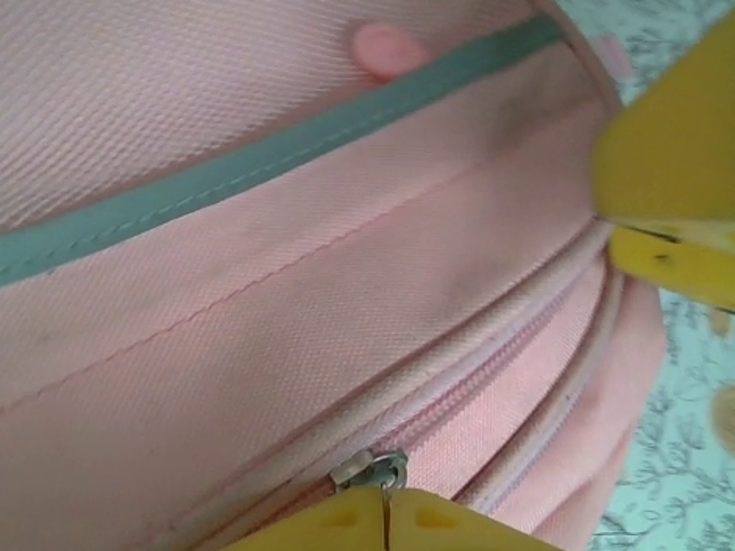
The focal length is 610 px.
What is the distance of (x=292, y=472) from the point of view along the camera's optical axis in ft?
0.352

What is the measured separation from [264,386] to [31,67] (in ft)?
0.243

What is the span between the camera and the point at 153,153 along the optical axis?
0.402ft

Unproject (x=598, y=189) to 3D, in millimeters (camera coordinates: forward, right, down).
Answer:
(107, 41, -15)

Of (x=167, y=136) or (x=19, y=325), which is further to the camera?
(x=167, y=136)

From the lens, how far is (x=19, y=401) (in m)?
0.102

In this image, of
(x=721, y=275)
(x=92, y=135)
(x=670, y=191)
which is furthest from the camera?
(x=721, y=275)

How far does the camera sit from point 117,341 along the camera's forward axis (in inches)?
4.29

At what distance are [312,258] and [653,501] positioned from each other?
237mm

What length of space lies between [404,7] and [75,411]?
0.122 meters

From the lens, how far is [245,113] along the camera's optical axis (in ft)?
0.438

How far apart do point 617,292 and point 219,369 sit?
10.5 cm

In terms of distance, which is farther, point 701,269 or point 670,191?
point 701,269

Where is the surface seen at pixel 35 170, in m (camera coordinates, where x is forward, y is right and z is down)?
(0.112, -0.061, -0.019)

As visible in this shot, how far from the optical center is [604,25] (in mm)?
354

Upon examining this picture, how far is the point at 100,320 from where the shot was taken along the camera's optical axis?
0.354ft

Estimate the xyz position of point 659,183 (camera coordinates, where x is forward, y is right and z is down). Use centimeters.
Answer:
(9.4, 4.5, -1.4)

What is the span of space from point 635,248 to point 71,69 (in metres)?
0.135

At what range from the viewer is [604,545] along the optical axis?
261mm

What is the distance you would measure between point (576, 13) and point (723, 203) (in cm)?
30.6

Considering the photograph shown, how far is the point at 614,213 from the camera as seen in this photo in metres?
0.104

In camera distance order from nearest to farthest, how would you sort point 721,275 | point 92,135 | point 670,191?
point 670,191, point 92,135, point 721,275

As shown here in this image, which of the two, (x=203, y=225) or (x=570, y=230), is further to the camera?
(x=570, y=230)
